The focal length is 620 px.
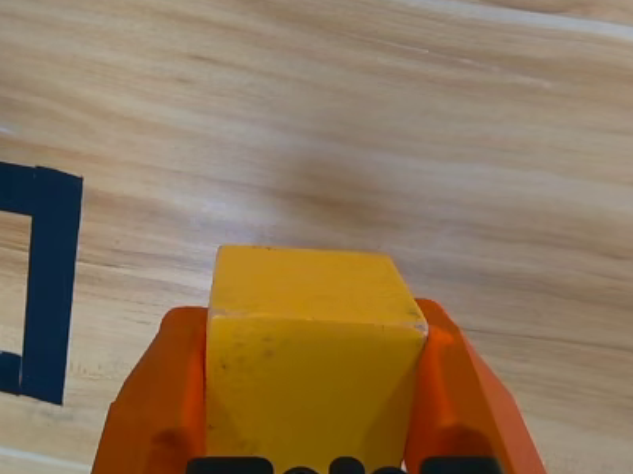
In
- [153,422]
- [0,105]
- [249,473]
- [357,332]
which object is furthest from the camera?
[0,105]

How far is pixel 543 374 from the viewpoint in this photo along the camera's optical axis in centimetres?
25.8

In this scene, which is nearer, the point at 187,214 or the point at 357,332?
the point at 357,332

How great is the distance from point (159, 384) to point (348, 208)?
0.479 feet

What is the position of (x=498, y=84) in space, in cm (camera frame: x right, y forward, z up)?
(6.6, 23.6, 5.5)

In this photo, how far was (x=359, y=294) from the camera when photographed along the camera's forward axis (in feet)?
0.44

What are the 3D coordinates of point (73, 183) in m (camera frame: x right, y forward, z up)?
(-0.097, 0.245, 0.022)

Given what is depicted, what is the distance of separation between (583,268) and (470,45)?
0.10 metres

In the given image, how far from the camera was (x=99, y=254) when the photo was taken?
250mm

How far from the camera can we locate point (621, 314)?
25.3 cm

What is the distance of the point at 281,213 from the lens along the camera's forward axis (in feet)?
0.81

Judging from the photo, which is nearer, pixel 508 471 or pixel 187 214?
pixel 508 471

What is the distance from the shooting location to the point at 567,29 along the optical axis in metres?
0.23

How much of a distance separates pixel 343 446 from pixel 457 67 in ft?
0.51

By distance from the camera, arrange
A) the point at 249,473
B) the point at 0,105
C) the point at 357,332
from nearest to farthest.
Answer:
the point at 249,473
the point at 357,332
the point at 0,105

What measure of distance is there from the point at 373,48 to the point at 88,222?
5.12 inches

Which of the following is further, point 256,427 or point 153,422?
point 256,427

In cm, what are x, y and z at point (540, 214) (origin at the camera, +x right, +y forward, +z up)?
(8.5, 24.5, 0.8)

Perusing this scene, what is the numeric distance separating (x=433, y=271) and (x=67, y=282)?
151 mm

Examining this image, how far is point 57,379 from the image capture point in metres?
0.26

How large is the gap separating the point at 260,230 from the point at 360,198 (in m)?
0.04

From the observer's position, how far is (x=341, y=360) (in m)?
0.12

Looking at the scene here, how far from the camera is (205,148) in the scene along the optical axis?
0.24m
